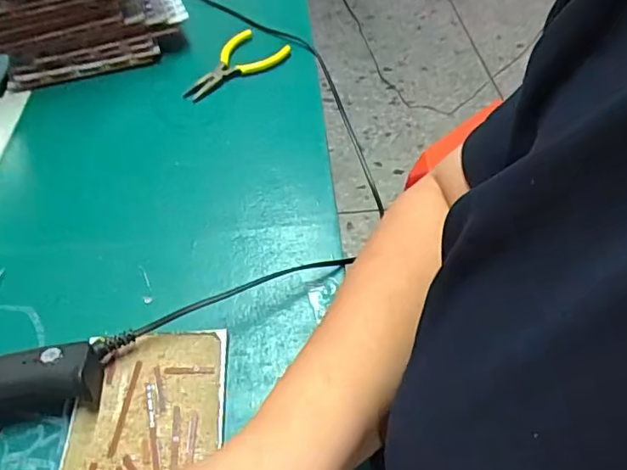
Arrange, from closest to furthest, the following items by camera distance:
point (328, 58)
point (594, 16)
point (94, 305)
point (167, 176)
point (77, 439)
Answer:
point (594, 16)
point (77, 439)
point (94, 305)
point (167, 176)
point (328, 58)

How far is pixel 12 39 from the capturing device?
55.2 centimetres

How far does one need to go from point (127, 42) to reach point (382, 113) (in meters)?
1.335

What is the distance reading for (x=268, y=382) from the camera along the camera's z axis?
0.346 meters

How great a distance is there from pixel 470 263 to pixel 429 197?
0.408 ft

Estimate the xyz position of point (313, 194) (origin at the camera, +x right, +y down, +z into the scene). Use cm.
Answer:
(0.0, -3.3, 45.3)

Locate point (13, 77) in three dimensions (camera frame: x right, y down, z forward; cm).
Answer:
(-31.9, -16.7, 58.2)

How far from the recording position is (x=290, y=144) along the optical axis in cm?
51.7

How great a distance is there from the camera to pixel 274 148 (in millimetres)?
510

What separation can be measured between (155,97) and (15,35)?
0.494 feet

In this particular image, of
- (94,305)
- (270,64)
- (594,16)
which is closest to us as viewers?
(594,16)

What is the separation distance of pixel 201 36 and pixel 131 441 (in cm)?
46.3

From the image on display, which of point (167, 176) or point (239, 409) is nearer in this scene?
point (239, 409)

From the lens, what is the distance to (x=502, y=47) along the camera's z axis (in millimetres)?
2165

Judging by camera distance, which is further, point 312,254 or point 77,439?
point 312,254

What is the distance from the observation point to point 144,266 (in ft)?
1.335

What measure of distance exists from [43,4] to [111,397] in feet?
1.356

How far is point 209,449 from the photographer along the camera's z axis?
1.015 ft

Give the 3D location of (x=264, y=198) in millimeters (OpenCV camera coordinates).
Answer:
(-40, -30, 454)

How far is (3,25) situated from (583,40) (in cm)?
54.8

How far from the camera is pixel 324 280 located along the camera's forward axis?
398 mm

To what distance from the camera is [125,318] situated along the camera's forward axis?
0.381m

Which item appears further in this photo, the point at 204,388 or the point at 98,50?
the point at 98,50
